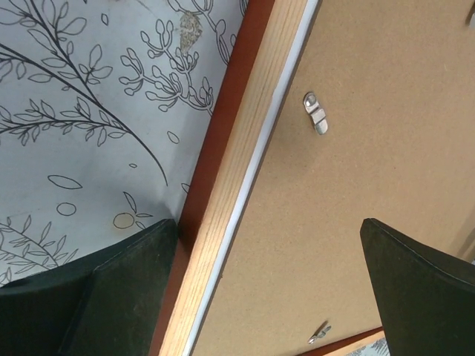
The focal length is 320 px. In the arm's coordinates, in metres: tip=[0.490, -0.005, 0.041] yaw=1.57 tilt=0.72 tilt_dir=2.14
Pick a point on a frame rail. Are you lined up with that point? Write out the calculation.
Frame rail: pixel (237, 170)
Where the gripper would land if lowered straight down: (249, 204)
Offset right in the image ≈ -0.008 m
Offset up in the image ≈ 0.023 m
Image right, in the arm's axes = (cos(yaw), sin(yaw)) = (cos(1.57), sin(1.57)) = (0.001, 1.000)
Image up, in the arm's axes = (-sin(yaw), cos(yaw)) = (-1.000, 0.001)
Move = offset right · image right + offset up · image up = -0.008 · (0.001, 1.000) + 0.023 · (-1.000, 0.001) = (-0.023, -0.008) m
New position = tip + move = (0.490, -0.005) + (-0.023, -0.008) = (0.467, -0.013) m
Length of the move = √((-0.023)² + (-0.008)²) = 0.024 m
Lined up (within 0.02 m)? 0.024 ≥ 0.02, so no
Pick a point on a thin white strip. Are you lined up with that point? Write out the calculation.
Thin white strip: pixel (260, 142)
Where the gripper would land if lowered straight down: (249, 204)
Offset right in the image ≈ 0.007 m
Offset up in the image ≈ 0.033 m
Image right, in the arm's axes = (cos(yaw), sin(yaw)) = (cos(1.57), sin(1.57)) = (0.001, 1.000)
Image up, in the arm's axes = (-sin(yaw), cos(yaw)) = (-1.000, 0.001)
Move = offset right · image right + offset up · image up = 0.007 · (0.001, 1.000) + 0.033 · (-1.000, 0.001) = (-0.033, 0.007) m
New position = tip + move = (0.490, -0.005) + (-0.033, 0.007) = (0.457, 0.002) m
Length of the move = √((-0.033)² + 0.007²) = 0.034 m
Lined up (within 0.02 m)? 0.034 ≥ 0.02, so no
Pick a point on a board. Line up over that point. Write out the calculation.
Board: pixel (404, 133)
Where the gripper would land if lowered straight down: (249, 204)
Offset right in the image ≈ 0.123 m
Offset up in the image ≈ 0.012 m
Image right, in the arm's axes = (cos(yaw), sin(yaw)) = (cos(1.57), sin(1.57)) = (0.001, 1.000)
Image up, in the arm's axes = (-sin(yaw), cos(yaw)) = (-1.000, 0.001)
Move = offset right · image right + offset up · image up = 0.123 · (0.001, 1.000) + 0.012 · (-1.000, 0.001) = (-0.012, 0.123) m
New position = tip + move = (0.490, -0.005) + (-0.012, 0.123) = (0.478, 0.118) m
Length of the move = √((-0.012)² + 0.123²) = 0.124 m
Lined up already (within 0.02 m)? 0.124 ≥ 0.02, so no
